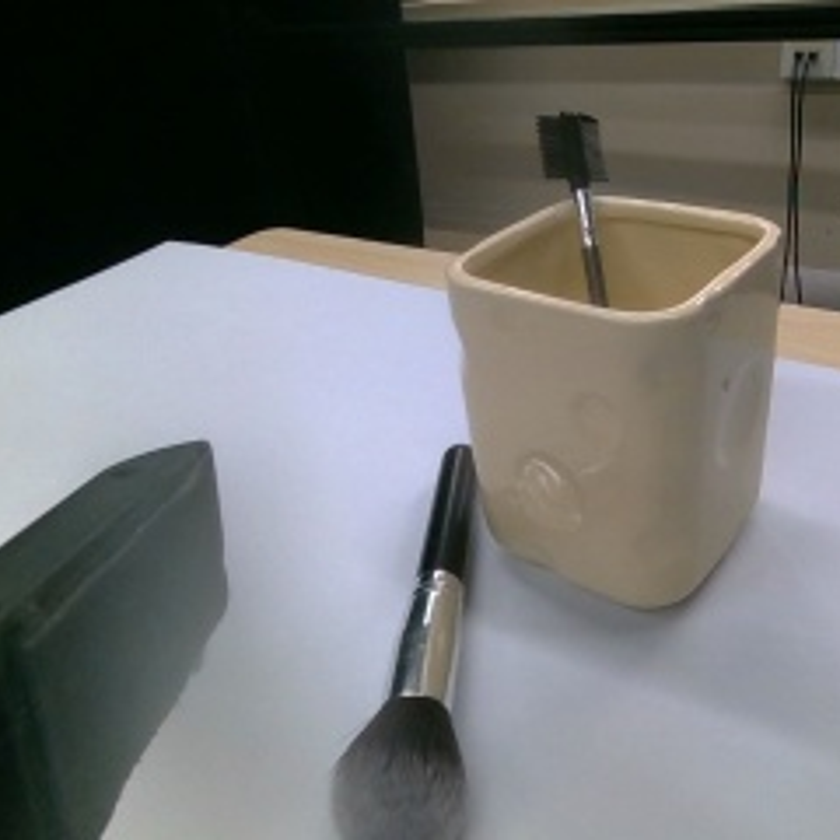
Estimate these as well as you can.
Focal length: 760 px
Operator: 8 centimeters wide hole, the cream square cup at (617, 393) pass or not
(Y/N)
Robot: N
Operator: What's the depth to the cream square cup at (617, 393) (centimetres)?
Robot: 19.8 centimeters
